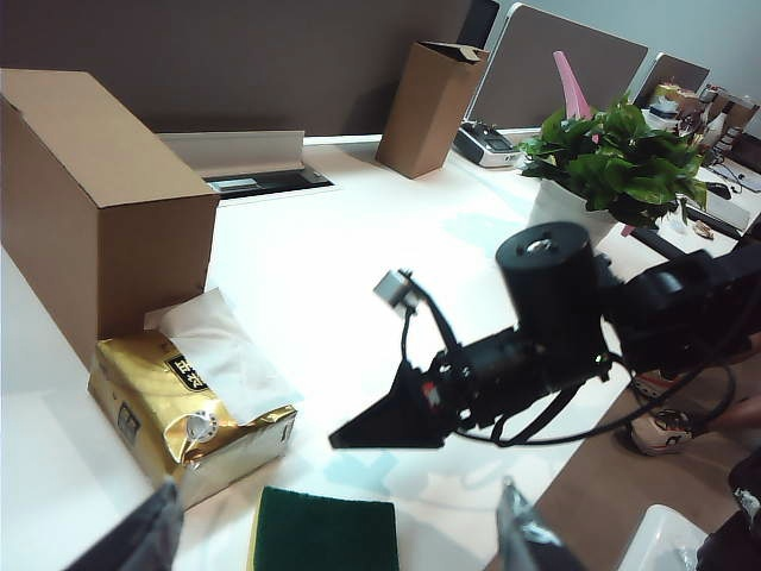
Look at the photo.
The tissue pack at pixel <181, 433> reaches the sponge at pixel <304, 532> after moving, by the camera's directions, 9 cm right, 7 cm down and 0 cm forward.
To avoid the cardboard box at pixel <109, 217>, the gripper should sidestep right.
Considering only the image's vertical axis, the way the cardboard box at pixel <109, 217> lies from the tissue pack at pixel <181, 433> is up.
